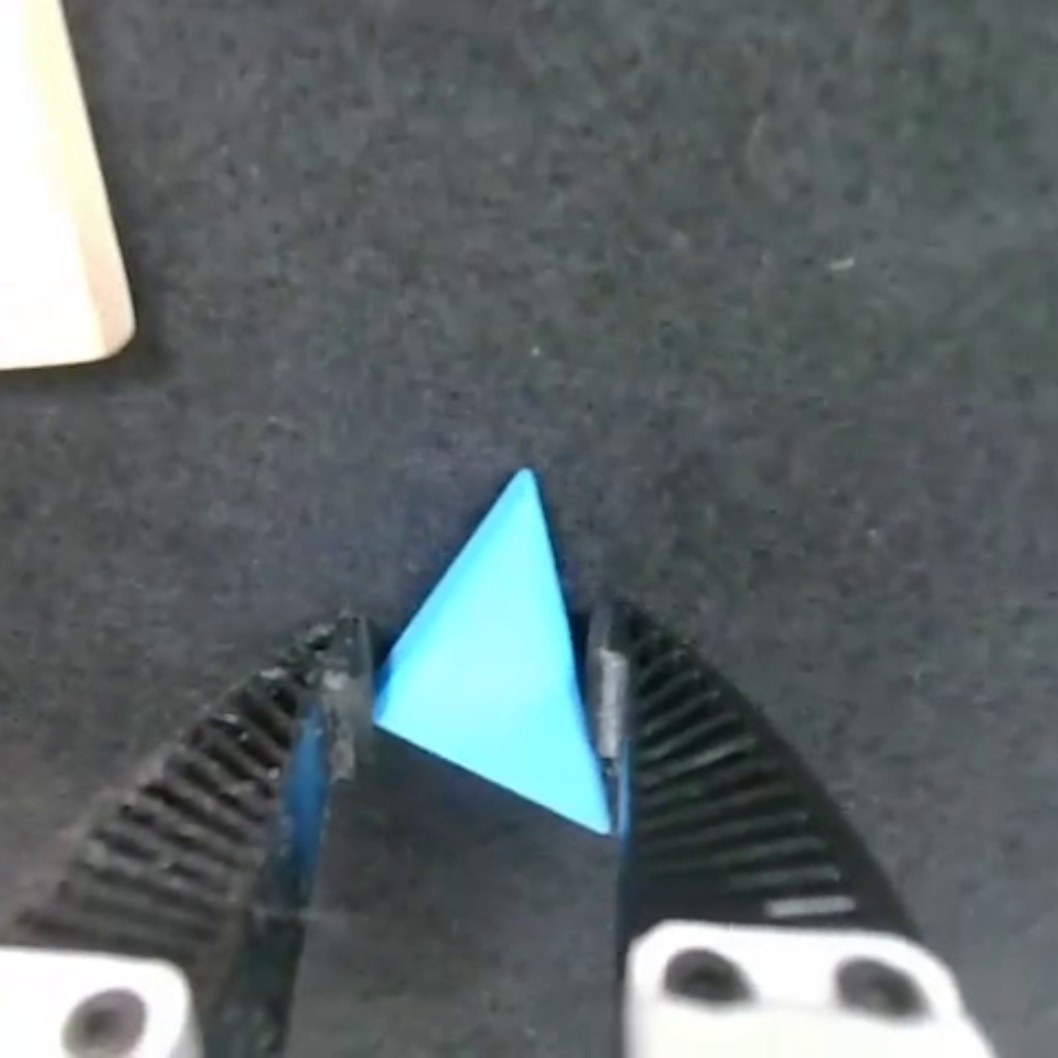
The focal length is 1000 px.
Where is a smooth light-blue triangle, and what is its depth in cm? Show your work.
Position in the image: (492, 651)
Edge pixels: (377, 693), (573, 650)
Span in pixels = √((573 − 377)² + (693 − 650)²) = 201 px
True span ≈ 2.4 cm
Distance from the camera = focal length × true span ÷ span in pixels = 1000 × 2.4 ÷ 201 = 11.9 cm
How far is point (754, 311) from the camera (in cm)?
10.1
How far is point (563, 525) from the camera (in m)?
0.113
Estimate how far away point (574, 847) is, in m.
0.136
